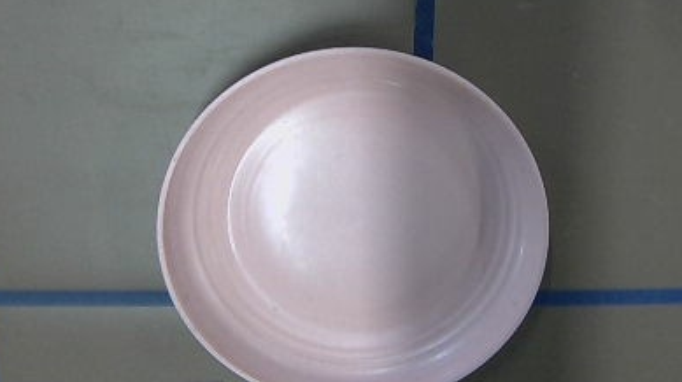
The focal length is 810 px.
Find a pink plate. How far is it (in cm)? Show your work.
Location: (353, 230)
Opposite edges: (158, 226), (547, 226)
Apparent span = 547 - 158 = 389 px
Physical span ≈ 20.5 cm
Depth = focal length * physical span / apparent span = 810 * 20.5 / 389 = 42.7 cm
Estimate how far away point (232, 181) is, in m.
0.43
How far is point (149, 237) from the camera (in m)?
0.45
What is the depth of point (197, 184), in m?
0.43
